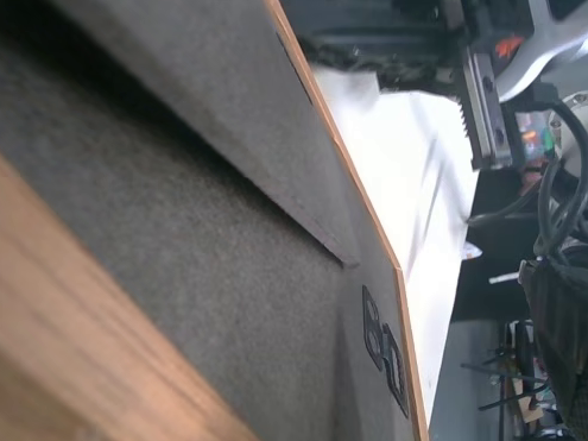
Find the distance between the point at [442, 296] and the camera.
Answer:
31.6 centimeters
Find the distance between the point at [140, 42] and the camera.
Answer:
7.4 centimeters
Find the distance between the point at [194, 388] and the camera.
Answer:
6.7 centimeters
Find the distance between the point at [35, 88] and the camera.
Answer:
6.4 centimeters
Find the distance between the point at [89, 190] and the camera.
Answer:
6.7 centimeters
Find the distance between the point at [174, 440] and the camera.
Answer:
6.1 centimeters
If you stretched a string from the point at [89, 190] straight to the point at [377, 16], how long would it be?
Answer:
12.1 centimeters
